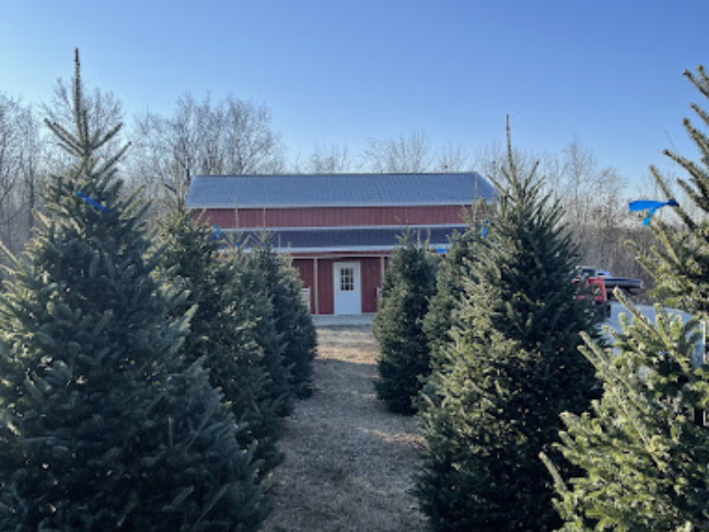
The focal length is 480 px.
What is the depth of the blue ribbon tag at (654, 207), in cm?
282.8
